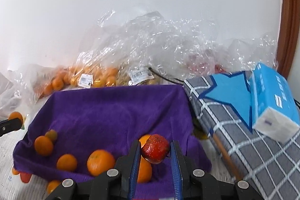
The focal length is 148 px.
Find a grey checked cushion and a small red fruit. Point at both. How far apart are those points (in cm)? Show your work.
Grey checked cushion: at (260, 150), depth ≈ 17.1 cm
Small red fruit: at (156, 148), depth ≈ 11.3 cm
Gap across the image ≈ 15.8 cm
Depth gap = 17.1 - 11.3 = 5.8 cm
Total distance = √(gap across the image² + depth gap²) = √(15.8² + 5.8²) = 16.8 cm
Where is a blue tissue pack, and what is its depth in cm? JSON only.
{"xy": [272, 104], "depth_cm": 17.0}
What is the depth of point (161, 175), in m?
0.189
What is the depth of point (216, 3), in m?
0.318
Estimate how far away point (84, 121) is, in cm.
28.3
